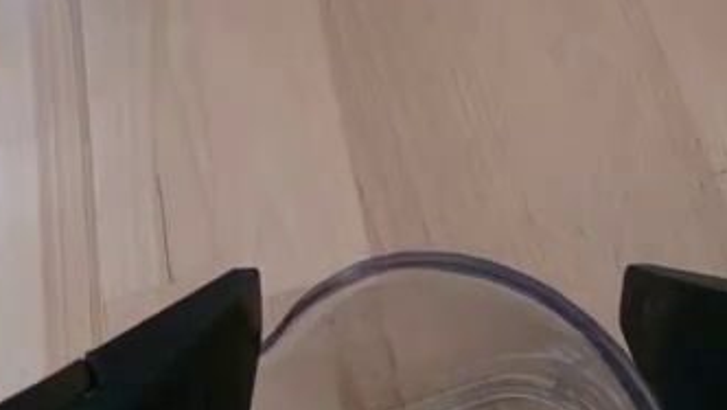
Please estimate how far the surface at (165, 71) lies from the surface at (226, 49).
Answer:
2.5 cm
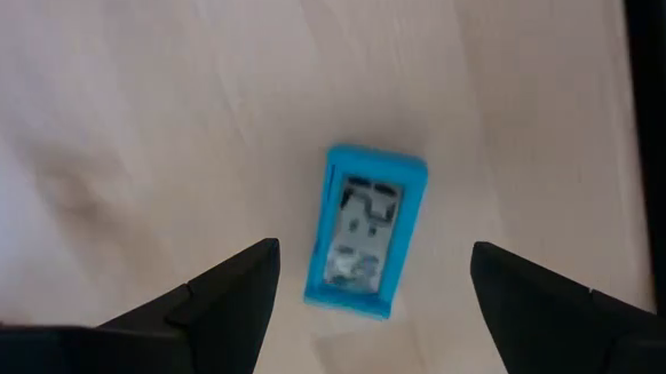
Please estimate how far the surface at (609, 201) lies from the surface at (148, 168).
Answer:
18.1 cm
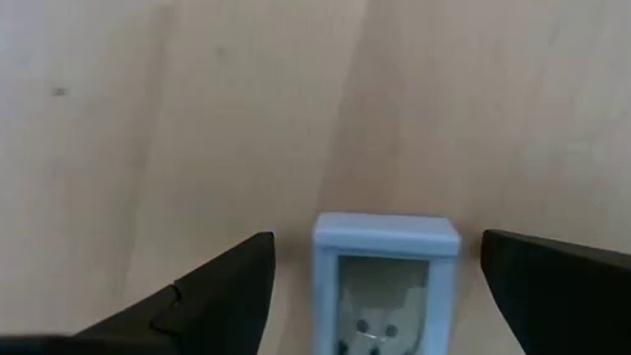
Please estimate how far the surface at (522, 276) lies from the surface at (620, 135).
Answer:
5.3 cm
